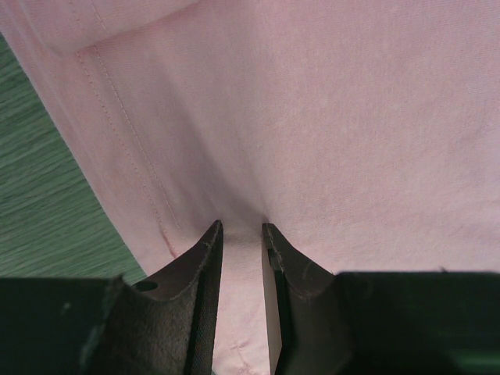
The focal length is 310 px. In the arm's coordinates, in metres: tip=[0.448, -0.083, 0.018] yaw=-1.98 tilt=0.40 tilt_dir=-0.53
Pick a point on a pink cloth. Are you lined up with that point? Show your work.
Pink cloth: pixel (337, 121)
Spot straight below the gripper: (243, 222)
Error right in the picture ≈ 0.040 m
Error up in the picture ≈ 0.051 m
Picture right, in the arm's axes = (cos(yaw), sin(yaw)) = (cos(-1.98), sin(-1.98)) = (-0.398, -0.917)
Picture up, in the arm's axes = (-sin(yaw), cos(yaw)) = (0.917, -0.398)
Move = error right × picture right + error up × picture up = 0.040 × (-0.398, -0.917) + 0.051 × (0.917, -0.398) = (0.031, -0.057) m
Target = tip + move = (0.448, -0.083) + (0.031, -0.057) = (0.479, -0.140) m
Length of the move = √(0.031² + (-0.057)²) = 0.065 m
Lined up (within 0.02 m)? 0.065 ≥ 0.02, so no
